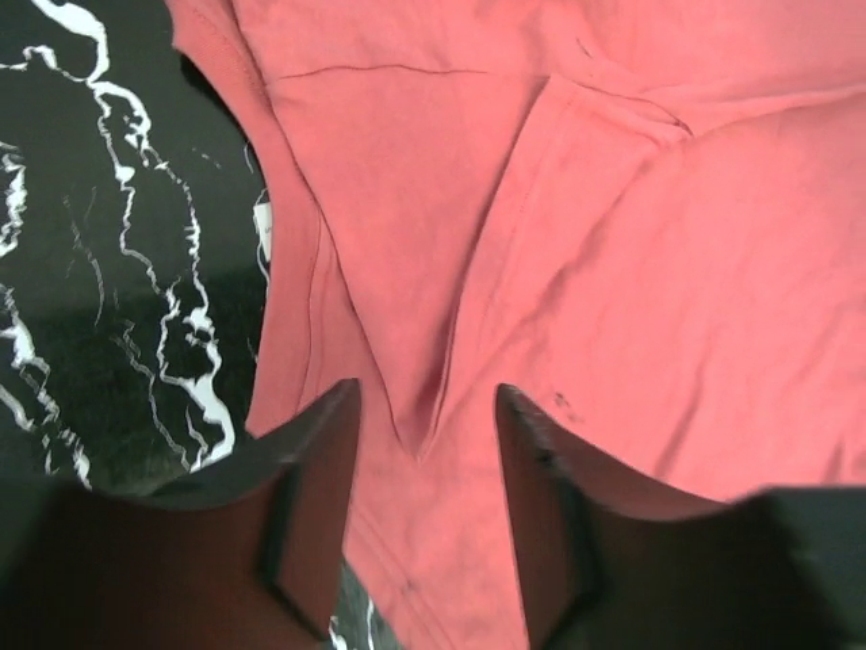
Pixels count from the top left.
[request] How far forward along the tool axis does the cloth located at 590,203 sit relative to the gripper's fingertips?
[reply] Still 136 millimetres.
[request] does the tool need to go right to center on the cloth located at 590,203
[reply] yes
